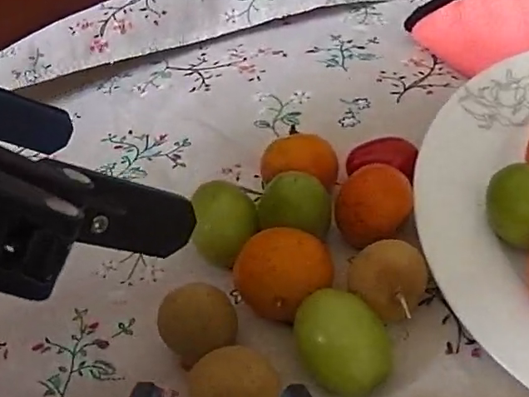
1. From the camera's own point of view, is the green fruit @ column 345, row 344 toward its right or left?
right
2. To slide the green fruit @ column 345, row 344 toward the centre of the photo, which side of it should you push on, left or right?
right
